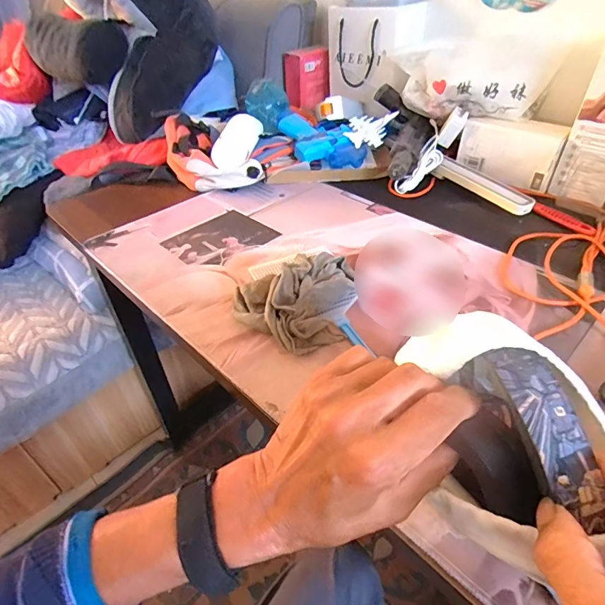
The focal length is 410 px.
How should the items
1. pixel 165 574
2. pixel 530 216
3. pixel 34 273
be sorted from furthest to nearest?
pixel 34 273 > pixel 530 216 > pixel 165 574

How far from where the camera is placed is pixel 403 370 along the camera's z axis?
0.232 meters

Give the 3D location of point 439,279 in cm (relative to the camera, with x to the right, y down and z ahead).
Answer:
(17.6, -2.9, 53.2)

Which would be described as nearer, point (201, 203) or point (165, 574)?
point (165, 574)

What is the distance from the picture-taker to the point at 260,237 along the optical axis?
0.629 m

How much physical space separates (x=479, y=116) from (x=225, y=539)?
30.01 inches

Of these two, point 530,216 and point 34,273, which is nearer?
point 530,216

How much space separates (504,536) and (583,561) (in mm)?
51

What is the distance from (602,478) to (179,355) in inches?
40.40

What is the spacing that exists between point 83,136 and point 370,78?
74.0 cm

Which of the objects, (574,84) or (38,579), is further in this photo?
(574,84)

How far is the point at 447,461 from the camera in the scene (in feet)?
0.793

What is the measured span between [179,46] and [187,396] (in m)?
0.918

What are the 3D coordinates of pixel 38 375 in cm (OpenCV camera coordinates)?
(-54.0, 15.0, 84.7)

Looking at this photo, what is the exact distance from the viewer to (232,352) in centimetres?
45.0

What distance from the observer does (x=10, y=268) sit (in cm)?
103.6

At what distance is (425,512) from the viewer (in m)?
0.314

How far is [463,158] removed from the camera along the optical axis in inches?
30.11

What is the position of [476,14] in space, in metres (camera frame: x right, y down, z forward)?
(0.314, -0.521, 0.750)

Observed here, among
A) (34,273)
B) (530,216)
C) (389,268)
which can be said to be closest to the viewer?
(389,268)

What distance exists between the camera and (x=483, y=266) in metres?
0.548

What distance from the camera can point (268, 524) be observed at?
0.235m

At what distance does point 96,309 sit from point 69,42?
591mm
